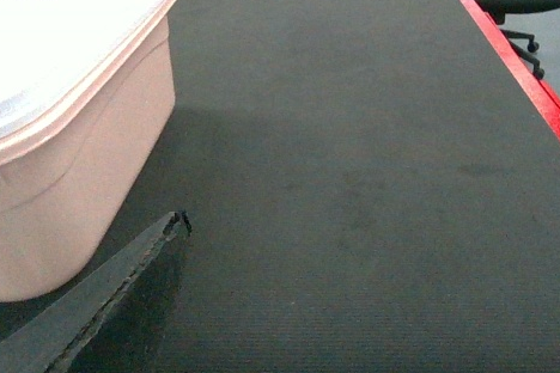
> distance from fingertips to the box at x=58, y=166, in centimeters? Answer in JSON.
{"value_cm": 25.9}
